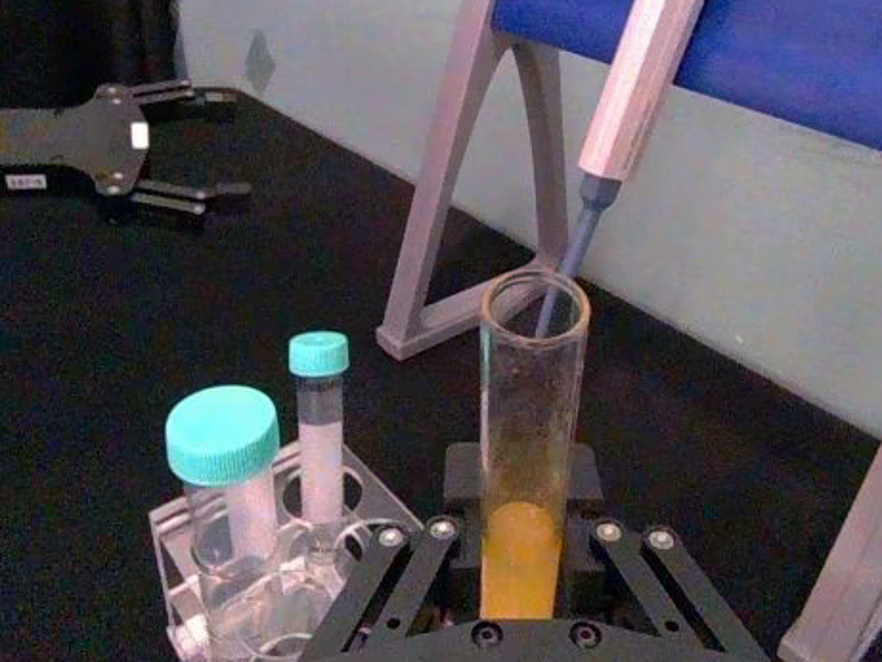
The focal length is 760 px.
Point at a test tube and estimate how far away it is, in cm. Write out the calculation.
Pixel: (530, 372)
Edges: (481, 443), (571, 443)
Size in the image = 571 - 481 = 90 px
Actual size ≈ 1.5 cm
Distance from the camera = focal length × actual size / size in the image = 760 × 1.5 / 90 = 12.7 cm
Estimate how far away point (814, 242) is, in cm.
44.0
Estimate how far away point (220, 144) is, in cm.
75.7
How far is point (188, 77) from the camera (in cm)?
101.6
